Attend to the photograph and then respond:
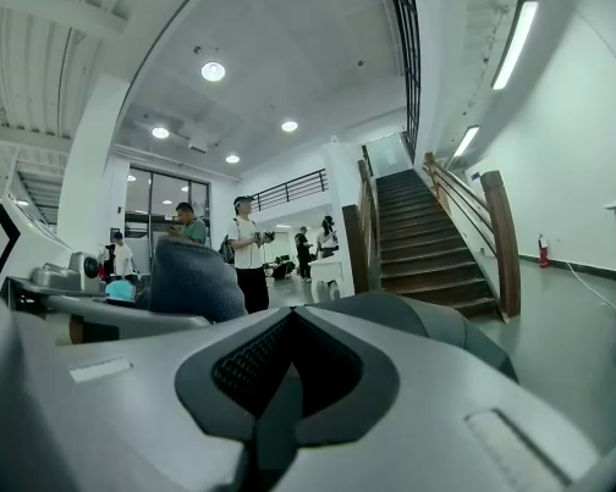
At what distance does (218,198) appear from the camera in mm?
7500

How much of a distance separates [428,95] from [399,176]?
3133 millimetres

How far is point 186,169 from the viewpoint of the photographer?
622.7 cm

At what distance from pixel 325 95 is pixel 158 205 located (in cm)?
701.7

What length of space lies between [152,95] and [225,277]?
22.214ft

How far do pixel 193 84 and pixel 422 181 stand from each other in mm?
6536

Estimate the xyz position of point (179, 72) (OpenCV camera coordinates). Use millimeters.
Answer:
(-3299, -4338, 2828)

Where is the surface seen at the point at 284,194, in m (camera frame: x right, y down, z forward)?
(-0.933, -2.008, 7.021)

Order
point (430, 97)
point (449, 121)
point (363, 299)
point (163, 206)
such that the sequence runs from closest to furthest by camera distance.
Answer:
point (363, 299), point (430, 97), point (449, 121), point (163, 206)

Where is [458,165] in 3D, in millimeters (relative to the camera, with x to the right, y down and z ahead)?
(3689, -1799, 3538)

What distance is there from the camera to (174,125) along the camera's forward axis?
4.445m

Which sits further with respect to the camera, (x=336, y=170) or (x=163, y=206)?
(x=163, y=206)

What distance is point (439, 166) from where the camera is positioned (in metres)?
2.547

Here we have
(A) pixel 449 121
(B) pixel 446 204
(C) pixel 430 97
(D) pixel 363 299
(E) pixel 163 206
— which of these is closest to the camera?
(D) pixel 363 299

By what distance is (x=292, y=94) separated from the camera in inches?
177.23

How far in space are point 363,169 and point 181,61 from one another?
17.130 ft

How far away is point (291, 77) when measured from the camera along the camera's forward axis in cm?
391.2

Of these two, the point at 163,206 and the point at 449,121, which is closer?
the point at 449,121

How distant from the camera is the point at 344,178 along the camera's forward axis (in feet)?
6.947

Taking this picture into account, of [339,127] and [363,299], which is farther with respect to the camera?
[339,127]

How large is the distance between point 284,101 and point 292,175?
2.736m

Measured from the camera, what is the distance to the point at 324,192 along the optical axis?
6178 millimetres

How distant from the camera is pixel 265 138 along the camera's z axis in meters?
6.124
